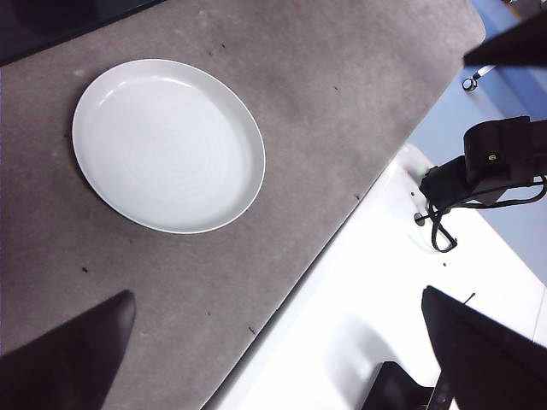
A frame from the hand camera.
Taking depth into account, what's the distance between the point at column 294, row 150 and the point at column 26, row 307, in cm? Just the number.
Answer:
31.2
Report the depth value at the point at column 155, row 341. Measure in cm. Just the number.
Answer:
33.2
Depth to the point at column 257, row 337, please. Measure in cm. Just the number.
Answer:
37.7
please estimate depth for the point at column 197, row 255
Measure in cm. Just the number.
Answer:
37.4
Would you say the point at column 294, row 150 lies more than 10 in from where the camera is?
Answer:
Yep
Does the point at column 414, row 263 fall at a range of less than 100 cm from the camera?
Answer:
Yep
